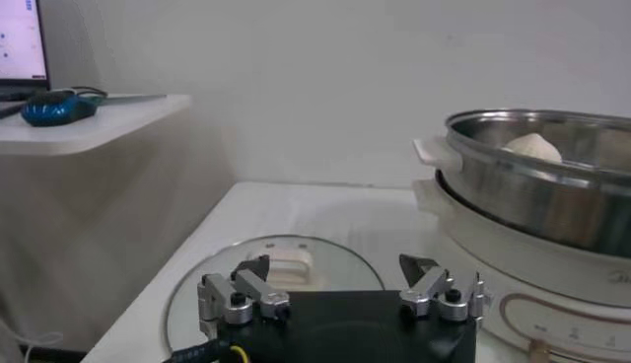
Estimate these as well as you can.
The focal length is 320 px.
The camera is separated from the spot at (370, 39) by 25.2 inches.
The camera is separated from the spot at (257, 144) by 29.4 inches.
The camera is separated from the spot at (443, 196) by 15.4 inches.
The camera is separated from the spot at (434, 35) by 24.5 inches.
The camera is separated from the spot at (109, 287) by 38.1 inches.
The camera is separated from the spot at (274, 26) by 25.4 inches.
